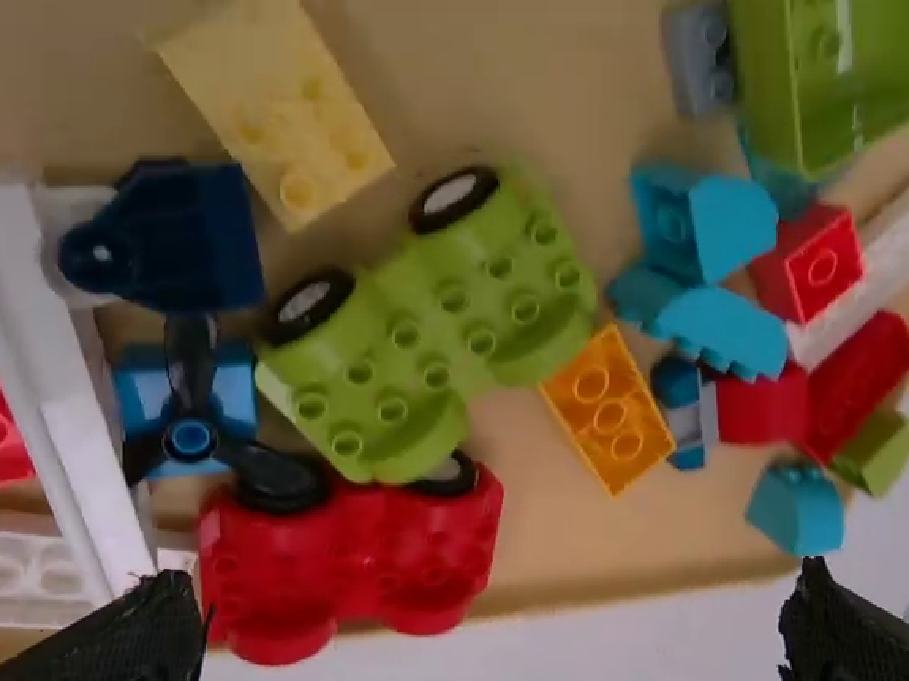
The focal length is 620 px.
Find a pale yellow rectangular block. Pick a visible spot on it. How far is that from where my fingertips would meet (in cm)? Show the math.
Where the fingertips would meet: at (489, 609), depth ≈ 9.5 cm
Pale yellow rectangular block: at (275, 109), depth ≈ 14.0 cm
Forward = object depth − fingertip depth = 14.0 − 9.5 = 4.5 cm
Right of the fingertips ≈ -4.9 cm
Down from the fingertips ≈ -9.8 cm
Total distance = √(forward² + right² + down²) = √(4.5² + (-4.9)² + (-9.8)²) = 11.8 cm
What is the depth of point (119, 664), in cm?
7.4
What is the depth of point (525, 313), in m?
0.182
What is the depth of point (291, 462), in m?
0.175
